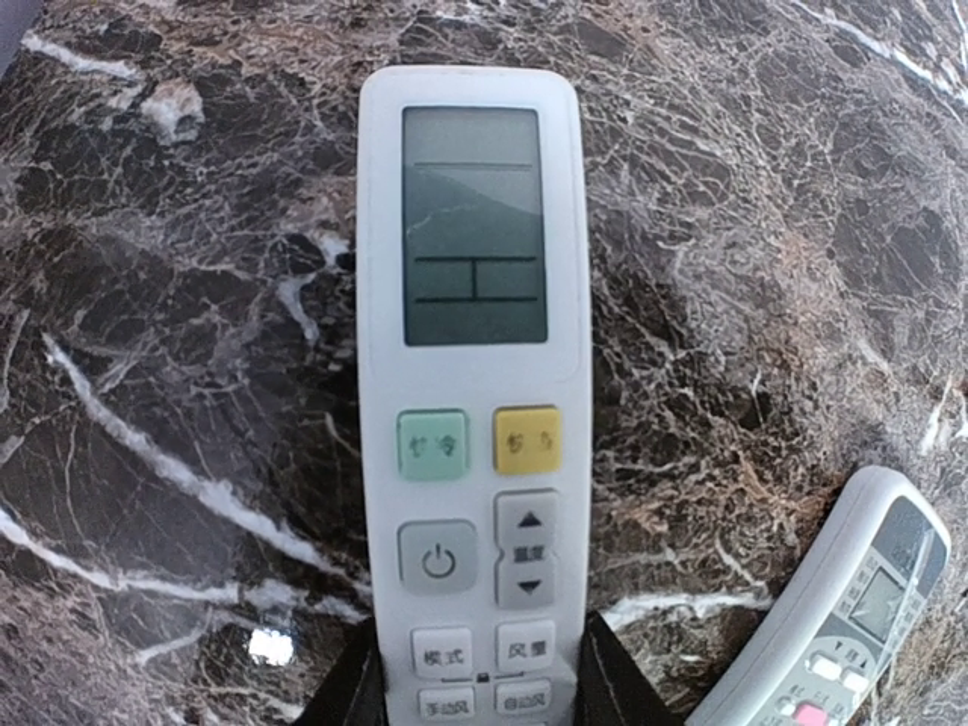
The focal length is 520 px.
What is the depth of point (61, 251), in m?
0.085
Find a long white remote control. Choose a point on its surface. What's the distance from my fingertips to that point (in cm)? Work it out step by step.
Where the fingertips would meet: pixel (483, 640), depth: about 9.2 cm
Long white remote control: pixel (475, 298), depth: about 7.6 cm
Forward = object depth - fingertip depth = 7.6 - 9.2 = -1.6 cm
Right of the fingertips: about -0.2 cm
Down from the fingertips: about -6.4 cm
Straight-line distance = sqrt(forward^2 + right^2 + down^2) = sqrt((-1.6)^2 + (-0.2)^2 + (-6.4)^2) = 6.6 cm
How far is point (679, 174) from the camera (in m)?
0.101
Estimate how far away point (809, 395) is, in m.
0.107
